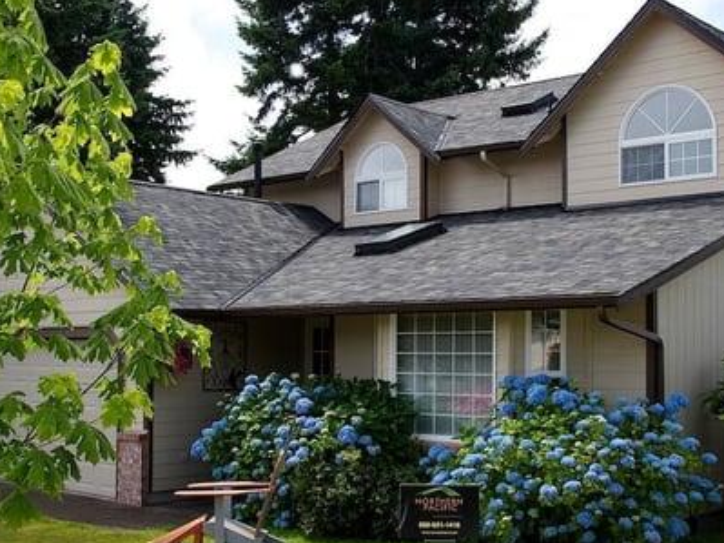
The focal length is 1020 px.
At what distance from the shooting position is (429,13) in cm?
3596

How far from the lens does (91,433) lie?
452 centimetres

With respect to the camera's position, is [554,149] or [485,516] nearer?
[485,516]

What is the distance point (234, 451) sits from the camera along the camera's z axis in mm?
12765

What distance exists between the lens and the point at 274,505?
12.1 metres

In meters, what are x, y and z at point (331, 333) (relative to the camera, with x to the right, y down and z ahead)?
(-0.45, 0.90, 14.85)

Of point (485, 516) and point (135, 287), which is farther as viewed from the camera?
point (485, 516)

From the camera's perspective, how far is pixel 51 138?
4.97 metres

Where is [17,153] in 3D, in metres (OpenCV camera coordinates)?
(-1.47, -0.50, 4.43)

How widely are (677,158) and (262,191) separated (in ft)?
31.6

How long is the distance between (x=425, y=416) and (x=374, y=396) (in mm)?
787

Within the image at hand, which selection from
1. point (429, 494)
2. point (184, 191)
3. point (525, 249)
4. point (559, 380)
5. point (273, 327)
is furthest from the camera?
point (184, 191)

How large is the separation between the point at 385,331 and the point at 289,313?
4.37 feet

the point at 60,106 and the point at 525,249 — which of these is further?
the point at 525,249

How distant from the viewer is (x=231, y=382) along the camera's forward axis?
15.2 metres

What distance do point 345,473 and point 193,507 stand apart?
316 centimetres

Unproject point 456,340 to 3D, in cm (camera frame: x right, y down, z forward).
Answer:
(120, 88, 1297)

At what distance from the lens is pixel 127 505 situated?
45.5 ft

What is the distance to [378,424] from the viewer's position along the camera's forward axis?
12261 millimetres

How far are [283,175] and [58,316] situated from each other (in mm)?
15374

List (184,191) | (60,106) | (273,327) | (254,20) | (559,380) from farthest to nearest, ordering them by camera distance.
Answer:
(254,20)
(184,191)
(273,327)
(559,380)
(60,106)

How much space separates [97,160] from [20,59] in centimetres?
80

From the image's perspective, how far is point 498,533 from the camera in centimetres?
956
